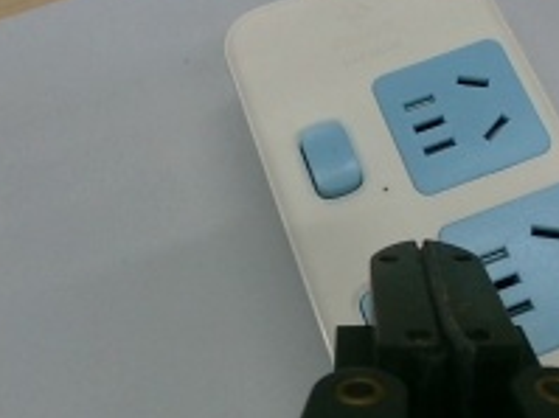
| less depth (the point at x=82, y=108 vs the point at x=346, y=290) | point at x=346, y=290 |
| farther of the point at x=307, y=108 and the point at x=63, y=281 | point at x=63, y=281 |
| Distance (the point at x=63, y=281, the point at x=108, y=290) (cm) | 1.4 |
